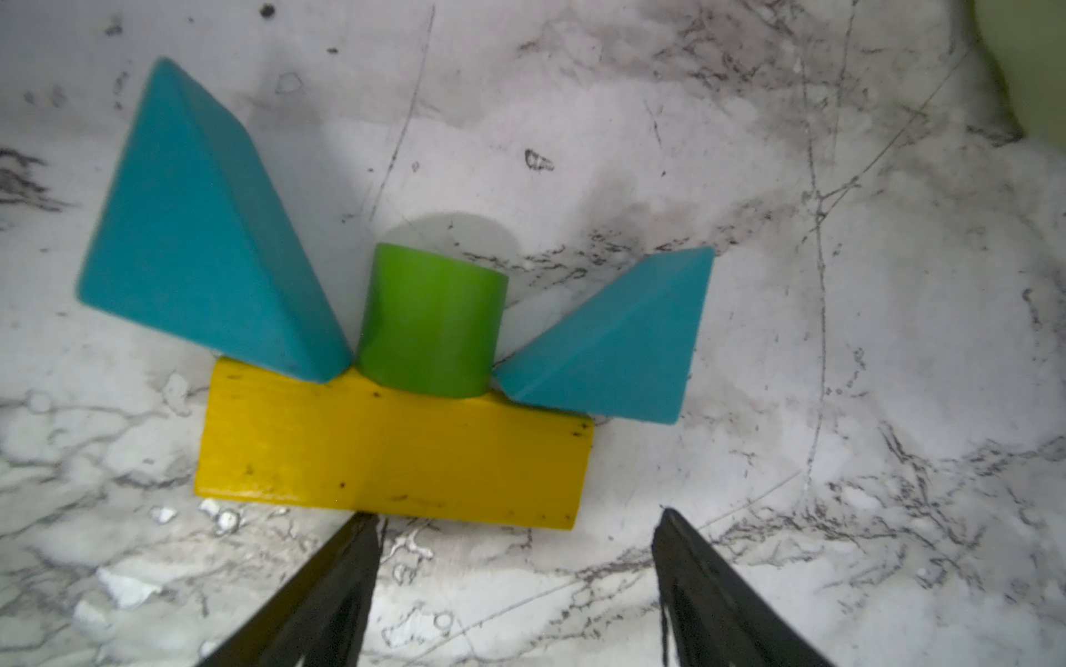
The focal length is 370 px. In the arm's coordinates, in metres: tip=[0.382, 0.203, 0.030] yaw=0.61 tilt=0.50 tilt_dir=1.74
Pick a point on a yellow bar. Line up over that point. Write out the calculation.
Yellow bar: at (350, 443)
Spot straight below the gripper: (524, 539)
Offset right in the picture ≈ -0.041 m
Offset up in the picture ≈ 0.026 m
Picture right, in the arm's axes = (cos(yaw), sin(yaw)) = (cos(0.61), sin(0.61)) = (0.820, 0.573)
Picture up, in the arm's axes = (-sin(yaw), cos(yaw)) = (-0.573, 0.820)
Move = offset right × picture right + offset up × picture up = -0.041 × (0.820, 0.573) + 0.026 × (-0.573, 0.820) = (-0.049, -0.002) m
Goal = tip + move = (0.382, 0.203) + (-0.049, -0.002) = (0.333, 0.201) m
Length of the move = √((-0.049)² + (-0.002)²) = 0.049 m
Lined up already (within 0.02 m)? 0.049 ≥ 0.02, so no
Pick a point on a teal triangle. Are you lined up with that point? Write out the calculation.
Teal triangle: at (197, 265)
Spot straight below the gripper: (524, 539)
Offset right in the picture ≈ -0.062 m
Offset up in the picture ≈ 0.061 m
Picture right, in the arm's axes = (cos(yaw), sin(yaw)) = (cos(0.61), sin(0.61)) = (0.820, 0.573)
Picture up, in the arm's axes = (-sin(yaw), cos(yaw)) = (-0.573, 0.820)
Move = offset right × picture right + offset up × picture up = -0.062 × (0.820, 0.573) + 0.061 × (-0.573, 0.820) = (-0.086, 0.014) m
Goal = tip + move = (0.382, 0.203) + (-0.086, 0.014) = (0.296, 0.217) m
Length of the move = √((-0.086)² + 0.014²) = 0.087 m
Lined up (within 0.02 m)? 0.087 ≥ 0.02, so no
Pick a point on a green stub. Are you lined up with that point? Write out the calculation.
Green stub: at (435, 302)
Spot straight below the gripper: (524, 539)
Offset right in the picture ≈ -0.022 m
Offset up in the picture ≈ 0.056 m
Picture right, in the arm's axes = (cos(yaw), sin(yaw)) = (cos(0.61), sin(0.61)) = (0.820, 0.573)
Picture up, in the arm's axes = (-sin(yaw), cos(yaw)) = (-0.573, 0.820)
Move = offset right × picture right + offset up × picture up = -0.022 × (0.820, 0.573) + 0.056 × (-0.573, 0.820) = (-0.050, 0.033) m
Goal = tip + move = (0.382, 0.203) + (-0.050, 0.033) = (0.332, 0.236) m
Length of the move = √((-0.050)² + 0.033²) = 0.060 m
Lined up (within 0.02 m)? 0.060 ≥ 0.02, so no
